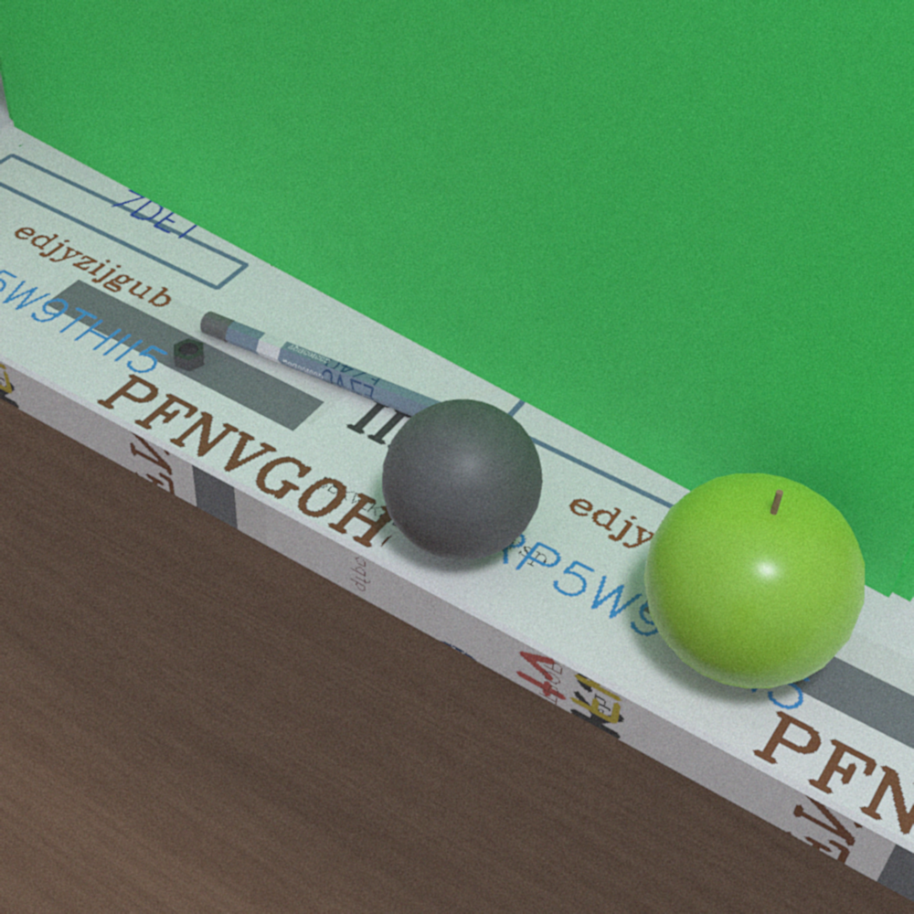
* **the ball seen at [462, 479] vs the nut seen at [188, 349] farther:** The nut
* **the spot at [126, 644] distance to camera:** 1.341 metres
* **the spot at [393, 305] depth (from camera):** 0.654 metres
* **the spot at [850, 876] vs the pencil seen at [314, 364] farther:** The spot at [850, 876]
